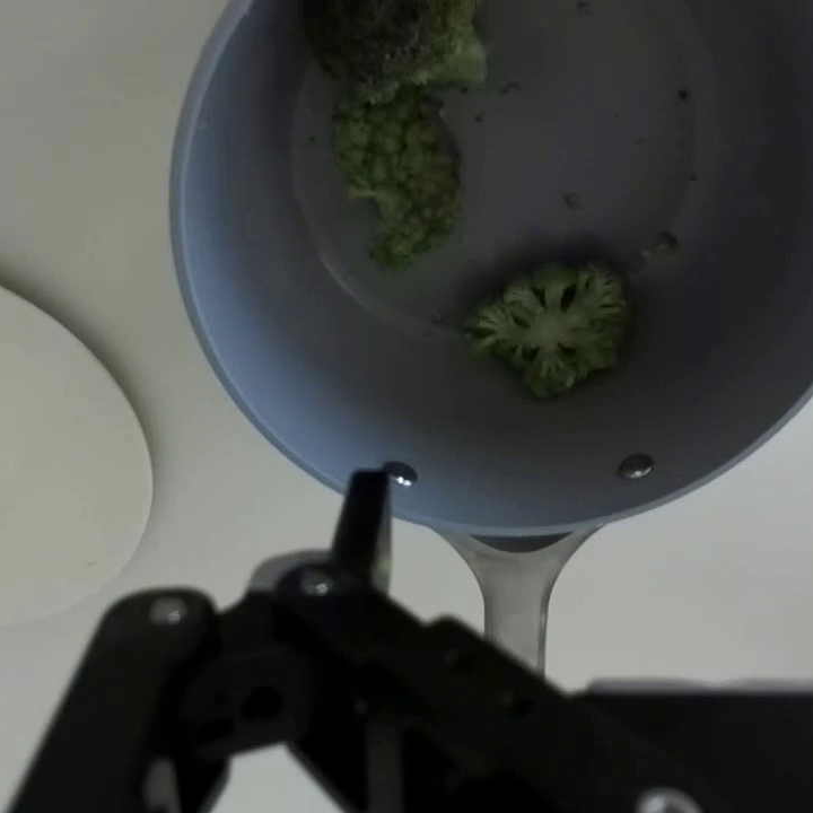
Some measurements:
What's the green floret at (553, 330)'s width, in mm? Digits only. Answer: 60
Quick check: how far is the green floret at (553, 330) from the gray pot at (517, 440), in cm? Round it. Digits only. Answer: 5
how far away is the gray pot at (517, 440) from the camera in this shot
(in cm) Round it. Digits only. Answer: 32
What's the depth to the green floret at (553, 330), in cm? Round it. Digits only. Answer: 33
